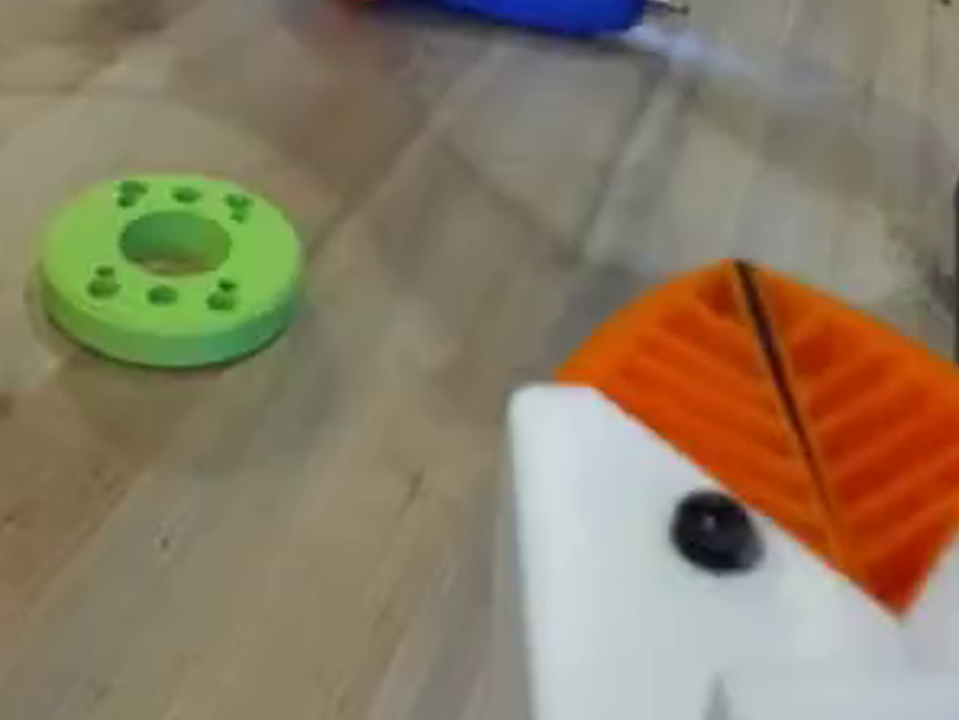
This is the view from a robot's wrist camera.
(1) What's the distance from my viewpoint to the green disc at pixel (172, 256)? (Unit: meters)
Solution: 0.424 m
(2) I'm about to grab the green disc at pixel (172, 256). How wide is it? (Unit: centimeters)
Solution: 8.5 cm
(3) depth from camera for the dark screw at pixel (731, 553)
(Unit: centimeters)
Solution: 10.7 cm
